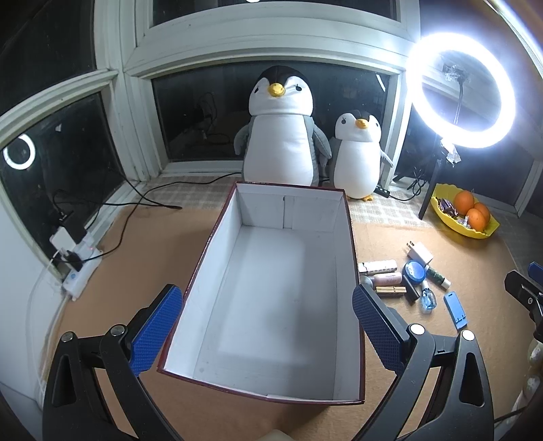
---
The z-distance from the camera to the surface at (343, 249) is 11.5 in.
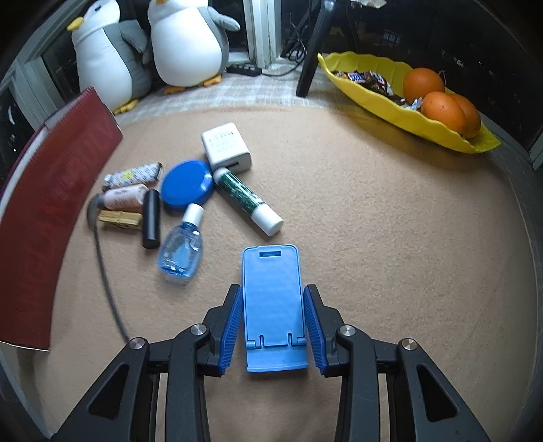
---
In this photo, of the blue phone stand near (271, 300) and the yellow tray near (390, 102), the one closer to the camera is the blue phone stand.
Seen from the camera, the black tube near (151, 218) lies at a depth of 5.8 in.
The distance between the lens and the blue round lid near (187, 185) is 6.2 in.
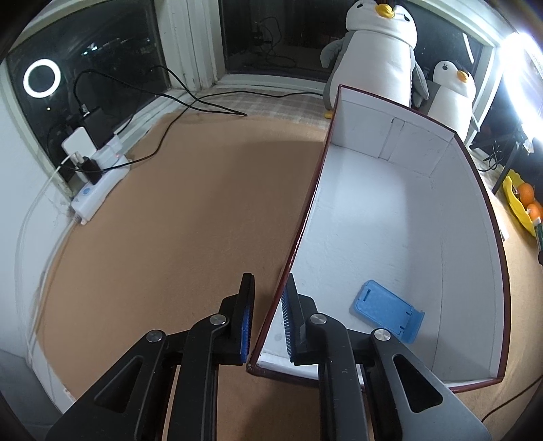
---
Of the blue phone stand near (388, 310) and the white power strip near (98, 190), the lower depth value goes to the blue phone stand.
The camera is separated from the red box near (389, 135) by 9.6 in.
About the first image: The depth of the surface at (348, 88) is 15.5 in.
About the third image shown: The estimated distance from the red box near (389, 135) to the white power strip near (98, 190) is 17.3 in.
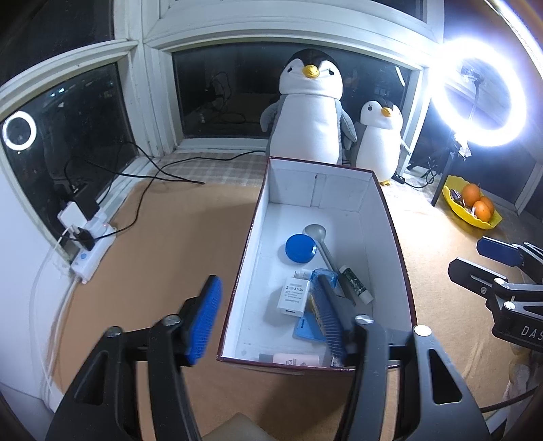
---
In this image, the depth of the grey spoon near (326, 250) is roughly 12.9 in.
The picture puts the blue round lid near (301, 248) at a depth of 12.5 in.
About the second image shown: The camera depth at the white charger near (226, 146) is 6.4 in.
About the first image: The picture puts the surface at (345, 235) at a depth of 11.1 in.
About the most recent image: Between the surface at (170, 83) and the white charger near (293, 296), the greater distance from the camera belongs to the surface at (170, 83).
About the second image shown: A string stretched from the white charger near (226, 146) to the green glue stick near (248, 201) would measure 2.3 in.
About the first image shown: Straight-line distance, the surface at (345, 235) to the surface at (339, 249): 1.9 in.
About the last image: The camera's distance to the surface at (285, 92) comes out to 14.4 in.
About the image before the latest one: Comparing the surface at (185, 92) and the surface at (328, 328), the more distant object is the surface at (185, 92).
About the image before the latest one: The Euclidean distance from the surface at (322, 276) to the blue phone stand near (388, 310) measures 3.0 in.
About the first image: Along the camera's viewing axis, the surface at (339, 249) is 12.7 in out.
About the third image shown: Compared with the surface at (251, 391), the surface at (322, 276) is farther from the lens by 2.1 in.
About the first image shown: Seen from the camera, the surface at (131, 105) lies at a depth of 16.3 in.
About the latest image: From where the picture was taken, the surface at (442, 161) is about 15.8 in away.
